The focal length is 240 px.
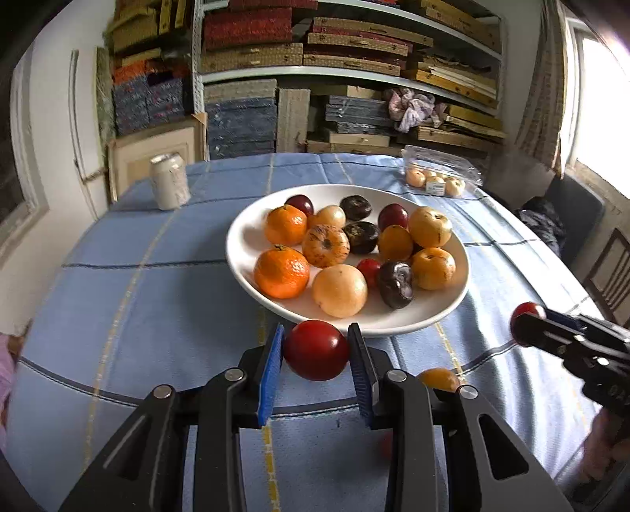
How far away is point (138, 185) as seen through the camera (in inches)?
17.26

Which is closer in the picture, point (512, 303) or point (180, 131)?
point (512, 303)

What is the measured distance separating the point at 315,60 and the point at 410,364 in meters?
1.35

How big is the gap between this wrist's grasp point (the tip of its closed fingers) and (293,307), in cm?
6.5

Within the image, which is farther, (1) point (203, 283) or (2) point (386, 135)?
(2) point (386, 135)

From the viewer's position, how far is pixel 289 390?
15.7 cm

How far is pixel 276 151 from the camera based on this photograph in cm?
124.9

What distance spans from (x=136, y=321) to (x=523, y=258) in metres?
0.54

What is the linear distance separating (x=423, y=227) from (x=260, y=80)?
126.7 cm

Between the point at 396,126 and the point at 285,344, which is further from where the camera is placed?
the point at 396,126

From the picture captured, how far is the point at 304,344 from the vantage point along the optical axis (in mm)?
110

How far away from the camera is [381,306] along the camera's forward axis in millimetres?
207

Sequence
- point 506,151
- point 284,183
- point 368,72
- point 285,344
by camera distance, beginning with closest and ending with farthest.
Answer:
point 285,344 < point 284,183 < point 368,72 < point 506,151

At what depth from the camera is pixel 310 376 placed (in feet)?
0.36

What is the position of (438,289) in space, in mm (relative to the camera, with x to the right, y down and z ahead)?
(116, 21, 210)

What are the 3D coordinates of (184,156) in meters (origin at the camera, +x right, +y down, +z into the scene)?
(-0.691, -0.585, 1.040)

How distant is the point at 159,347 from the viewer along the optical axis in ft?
0.56

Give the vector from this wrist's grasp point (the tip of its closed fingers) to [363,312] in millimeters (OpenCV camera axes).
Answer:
(39, 3, 69)

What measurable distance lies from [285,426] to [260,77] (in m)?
1.44

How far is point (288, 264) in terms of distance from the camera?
18.8 cm

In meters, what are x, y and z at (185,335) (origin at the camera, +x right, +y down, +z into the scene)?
(-0.114, 0.059, 0.184)

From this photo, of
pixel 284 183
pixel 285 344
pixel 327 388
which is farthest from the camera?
pixel 284 183

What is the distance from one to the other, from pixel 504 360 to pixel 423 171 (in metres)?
0.43

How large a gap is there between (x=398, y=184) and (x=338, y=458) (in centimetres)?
47.6

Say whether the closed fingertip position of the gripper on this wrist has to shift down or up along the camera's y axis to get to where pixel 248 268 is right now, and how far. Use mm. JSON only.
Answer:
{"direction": "up", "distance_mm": 35}

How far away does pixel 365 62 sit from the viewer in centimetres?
91.0

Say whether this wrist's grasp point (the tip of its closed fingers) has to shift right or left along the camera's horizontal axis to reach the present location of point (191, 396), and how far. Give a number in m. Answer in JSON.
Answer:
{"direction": "left", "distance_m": 0.045}
